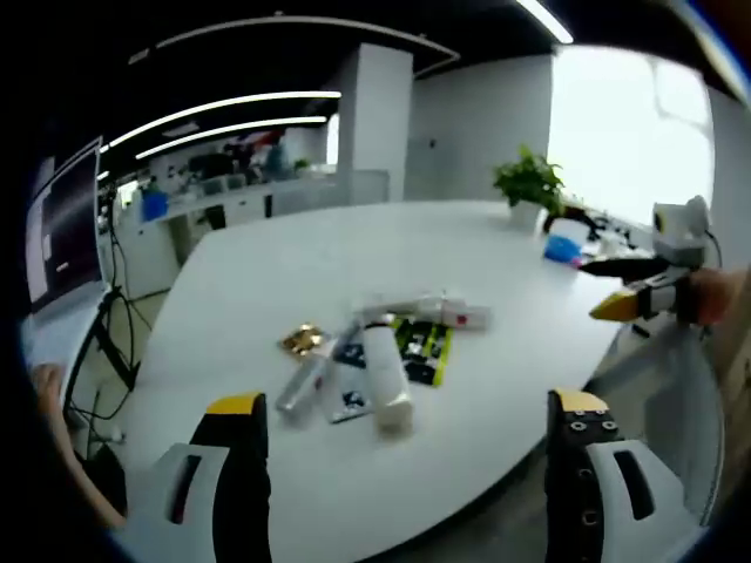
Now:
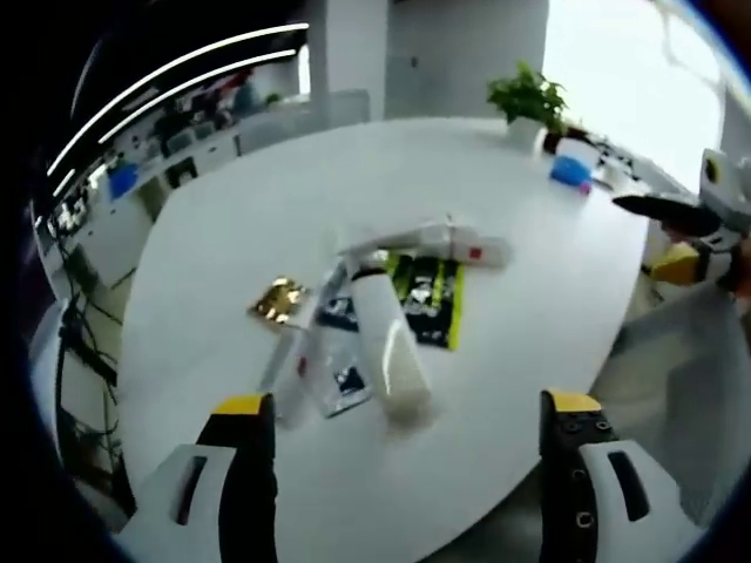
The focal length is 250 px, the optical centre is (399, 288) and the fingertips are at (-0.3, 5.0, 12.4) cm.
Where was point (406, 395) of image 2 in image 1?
[395, 409]
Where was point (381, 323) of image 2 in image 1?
[382, 358]
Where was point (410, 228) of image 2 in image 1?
[411, 299]
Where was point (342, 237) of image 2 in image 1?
[356, 301]
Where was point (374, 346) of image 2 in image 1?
[375, 373]
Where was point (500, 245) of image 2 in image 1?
[485, 313]
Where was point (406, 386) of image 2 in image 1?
[395, 400]
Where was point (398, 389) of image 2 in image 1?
[389, 402]
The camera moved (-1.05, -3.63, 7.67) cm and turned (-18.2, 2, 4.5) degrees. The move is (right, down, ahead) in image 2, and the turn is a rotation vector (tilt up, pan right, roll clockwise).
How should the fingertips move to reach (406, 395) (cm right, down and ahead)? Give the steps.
Same point in image 1: (395, 409)
Lens distortion: small
Corrected for the turn = (395, 409) rotated by (18.2, -2, -4.5) degrees = (393, 322)
Parallax in y = 322 - 395 = -73 px
Pixels from centre = 322 - 288 = 34 px
Depth = (focal length · move down - pixels from centre · move ahead) / parallax = (250 · (-3.63) - 34 · 7.67) / (-73) = (-907.5 - 260.78) / (-73) = -1168.28 / (-73) = 16.0 cm
Right of the camera ≈ 0.5 cm
Down from the camera ≈ 7.3 cm
From the fingertips = (right, down, depth) - fingertips = (0.5, 7.3, 16.0) - (-0.3, 5.0, 12.4) = (0.8, 2.3, 3.6) cm
Is that point where the fingertips would close? no
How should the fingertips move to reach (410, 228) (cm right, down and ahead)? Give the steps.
Same point in image 1: (411, 299)
Lens distortion: too large to triangulate
Depth by eye ≈ 31.5 cm
Right of the camera ≈ 1.4 cm
Down from the camera ≈ -7.8 cm
From the fingertips = (right, down, depth) - fingertips = (1.4, -7.8, 31.5) - (-0.3, 5.0, 12.4) = (1.7, -12.8, 19.1) cm
Is that point where the fingertips would close? no
